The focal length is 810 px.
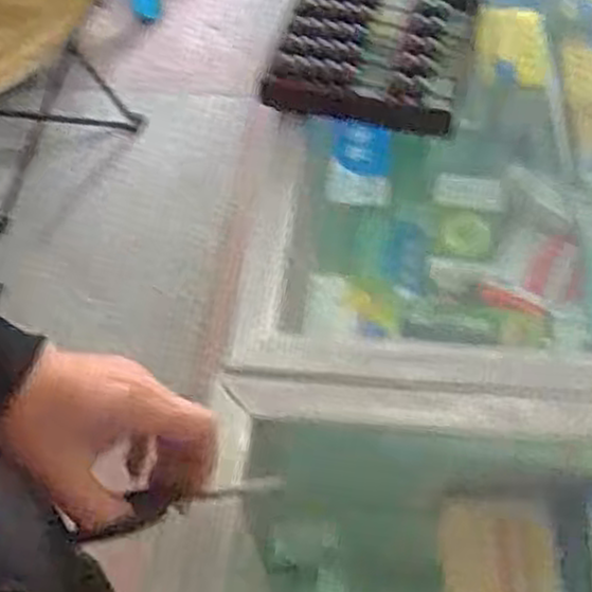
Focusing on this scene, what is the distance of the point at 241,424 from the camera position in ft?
1.89

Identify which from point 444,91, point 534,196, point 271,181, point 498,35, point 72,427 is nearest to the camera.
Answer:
point 72,427

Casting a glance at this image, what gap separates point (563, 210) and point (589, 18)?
0.36 meters

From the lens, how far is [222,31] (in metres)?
2.08

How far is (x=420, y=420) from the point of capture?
56.5cm

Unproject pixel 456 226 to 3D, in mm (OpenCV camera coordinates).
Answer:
(183, -79, 914)

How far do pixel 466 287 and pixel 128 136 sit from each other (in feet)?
3.80

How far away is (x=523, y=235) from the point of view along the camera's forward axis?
0.87 m

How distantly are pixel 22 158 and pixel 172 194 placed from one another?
0.35 metres

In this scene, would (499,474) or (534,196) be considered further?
(534,196)

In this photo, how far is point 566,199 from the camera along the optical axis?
849 millimetres

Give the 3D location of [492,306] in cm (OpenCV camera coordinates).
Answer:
(19.7, 1.1, 81.0)

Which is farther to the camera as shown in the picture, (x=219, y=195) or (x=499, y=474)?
(x=219, y=195)

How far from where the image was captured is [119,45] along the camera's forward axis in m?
2.09

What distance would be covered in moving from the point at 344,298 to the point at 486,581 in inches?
10.28

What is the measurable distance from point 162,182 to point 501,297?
1.14m

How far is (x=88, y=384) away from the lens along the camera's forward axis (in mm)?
439

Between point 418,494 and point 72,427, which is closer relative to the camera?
point 72,427

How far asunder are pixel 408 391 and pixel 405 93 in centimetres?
26.3

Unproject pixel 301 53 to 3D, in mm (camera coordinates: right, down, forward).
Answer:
(5, -220, 725)

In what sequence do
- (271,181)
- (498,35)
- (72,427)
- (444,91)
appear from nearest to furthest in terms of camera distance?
1. (72,427)
2. (444,91)
3. (498,35)
4. (271,181)

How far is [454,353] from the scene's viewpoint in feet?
1.93

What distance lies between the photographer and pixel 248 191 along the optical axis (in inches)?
68.96
